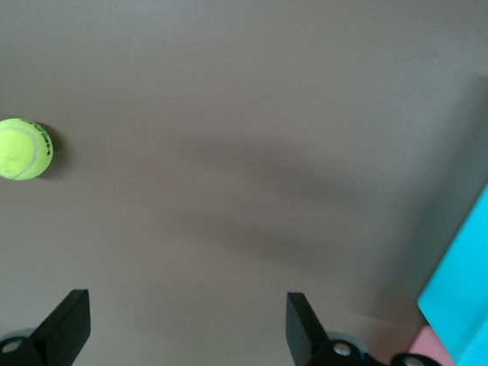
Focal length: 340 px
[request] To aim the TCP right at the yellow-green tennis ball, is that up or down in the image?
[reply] up
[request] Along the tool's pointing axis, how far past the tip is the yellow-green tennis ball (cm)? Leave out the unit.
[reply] 20.6
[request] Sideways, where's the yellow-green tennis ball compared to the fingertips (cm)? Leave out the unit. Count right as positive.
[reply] -19.8
